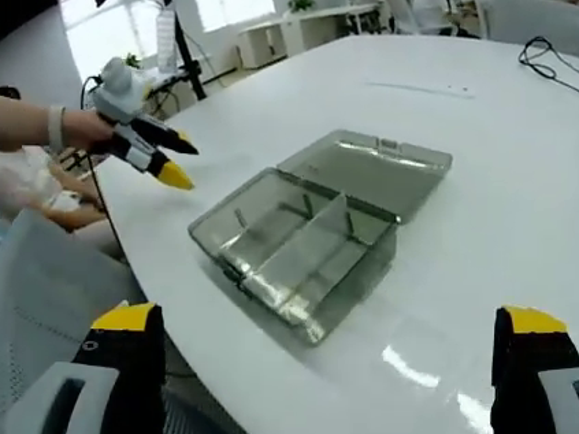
depth of the spot at pixel column 382, row 162
Round it.

~12 inches

depth of the spot at pixel column 130, row 56
Round it.

~102 inches

depth of the spot at pixel column 524, row 143
Round it.

~11 inches

depth of the spot at pixel column 304, row 367
Round it.

~7 inches

depth of the spot at pixel column 333, row 336
Round it.

~8 inches

depth of the spot at pixel column 453, row 232
Round it.

~9 inches

How far off is the spot at pixel column 304, row 367 from the spot at pixel column 524, row 143? Round it.

~15 inches

